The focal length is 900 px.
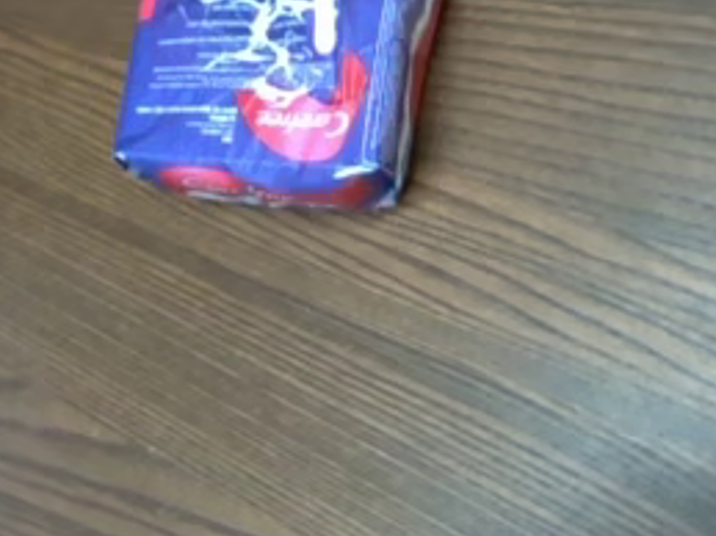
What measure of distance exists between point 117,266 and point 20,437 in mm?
96

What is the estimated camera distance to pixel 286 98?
34.5cm

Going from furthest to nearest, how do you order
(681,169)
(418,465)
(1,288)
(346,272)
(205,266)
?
(1,288) > (205,266) > (346,272) > (418,465) > (681,169)

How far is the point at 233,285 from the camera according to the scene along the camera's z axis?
0.408 m

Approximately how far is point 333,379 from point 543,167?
0.124 m

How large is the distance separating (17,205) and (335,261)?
18.7 cm

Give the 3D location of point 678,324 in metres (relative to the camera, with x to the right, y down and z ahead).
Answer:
(0.118, 0.021, 0.326)

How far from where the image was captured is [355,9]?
0.338m

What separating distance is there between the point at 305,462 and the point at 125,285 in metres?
0.126

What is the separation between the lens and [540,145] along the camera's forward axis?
1.176ft

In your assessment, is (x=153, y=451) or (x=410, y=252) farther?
(x=153, y=451)

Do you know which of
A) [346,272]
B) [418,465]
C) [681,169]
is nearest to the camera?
[681,169]

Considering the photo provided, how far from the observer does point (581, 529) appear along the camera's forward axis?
33.0cm

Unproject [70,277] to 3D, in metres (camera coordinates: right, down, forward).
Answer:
(-0.141, 0.004, 0.447)

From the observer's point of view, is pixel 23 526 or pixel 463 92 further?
pixel 23 526

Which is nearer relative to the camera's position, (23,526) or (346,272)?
(346,272)

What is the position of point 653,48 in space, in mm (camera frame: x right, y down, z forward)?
(117, -87, 346)

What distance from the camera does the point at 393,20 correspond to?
0.335 m

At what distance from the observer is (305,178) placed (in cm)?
34.1

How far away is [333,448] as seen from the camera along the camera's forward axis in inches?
14.77

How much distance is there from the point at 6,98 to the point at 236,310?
192 millimetres

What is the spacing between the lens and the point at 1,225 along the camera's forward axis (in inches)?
18.54

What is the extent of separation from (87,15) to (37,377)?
0.619 ft
